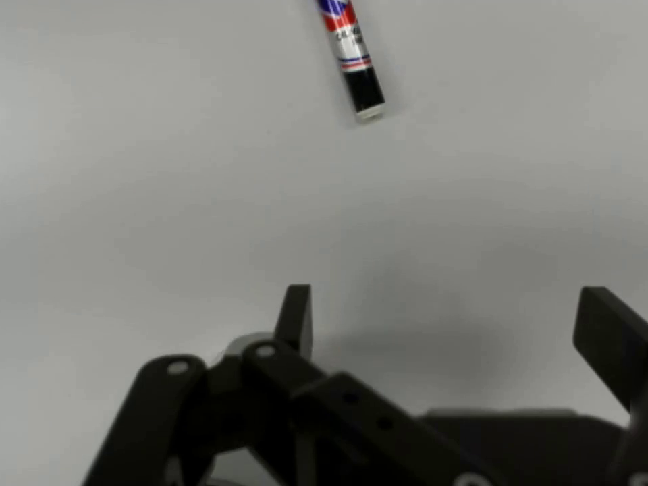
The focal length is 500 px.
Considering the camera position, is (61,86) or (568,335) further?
(568,335)

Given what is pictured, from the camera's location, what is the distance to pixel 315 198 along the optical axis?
27.4cm

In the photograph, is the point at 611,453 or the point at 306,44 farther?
the point at 306,44

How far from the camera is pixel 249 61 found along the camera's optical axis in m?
0.26

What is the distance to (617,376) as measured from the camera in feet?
0.43

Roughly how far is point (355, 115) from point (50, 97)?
0.16 m

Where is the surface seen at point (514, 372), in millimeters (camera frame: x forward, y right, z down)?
(295, 116, 79)

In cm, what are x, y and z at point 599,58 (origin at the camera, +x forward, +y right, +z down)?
(25.3, 14.5, -9.7)

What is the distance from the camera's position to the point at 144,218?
0.28 meters

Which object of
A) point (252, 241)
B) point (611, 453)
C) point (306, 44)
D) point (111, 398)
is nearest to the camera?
point (611, 453)

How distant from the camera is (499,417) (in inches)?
3.70

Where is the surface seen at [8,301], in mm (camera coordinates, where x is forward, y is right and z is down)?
(292, -178, 33)

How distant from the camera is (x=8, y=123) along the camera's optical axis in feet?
0.89

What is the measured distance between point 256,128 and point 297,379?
188 mm

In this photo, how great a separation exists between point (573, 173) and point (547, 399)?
0.14m

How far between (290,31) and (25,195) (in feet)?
0.55

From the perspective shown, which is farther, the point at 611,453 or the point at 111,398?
the point at 111,398

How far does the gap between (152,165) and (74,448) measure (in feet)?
0.60

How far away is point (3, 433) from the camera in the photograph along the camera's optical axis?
31.3 centimetres

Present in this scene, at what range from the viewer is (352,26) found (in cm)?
24.4

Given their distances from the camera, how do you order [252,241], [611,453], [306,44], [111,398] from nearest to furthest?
[611,453] → [306,44] → [252,241] → [111,398]

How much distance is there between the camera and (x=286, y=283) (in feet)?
0.94

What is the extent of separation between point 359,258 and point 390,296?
3.0 centimetres
